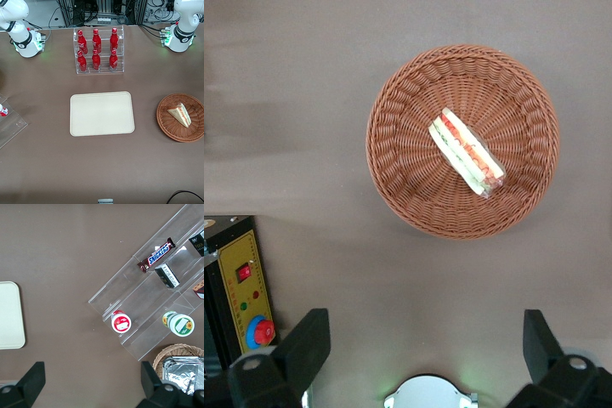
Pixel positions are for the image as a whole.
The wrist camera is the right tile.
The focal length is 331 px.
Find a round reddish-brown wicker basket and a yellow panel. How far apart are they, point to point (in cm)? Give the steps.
Round reddish-brown wicker basket: pixel (403, 183), depth ≈ 55.3 cm
Yellow panel: pixel (243, 285), depth ≈ 55.8 cm
Gap in the image plane ≈ 32.3 cm
Depth gap = 55.8 − 55.3 = 0.5 cm
Total distance = √(gap in the image plane² + depth gap²) = √(32.3² + 0.5²) = 32.3 cm
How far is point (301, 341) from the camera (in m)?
0.12
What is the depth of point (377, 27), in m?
0.50
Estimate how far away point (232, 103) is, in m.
0.54
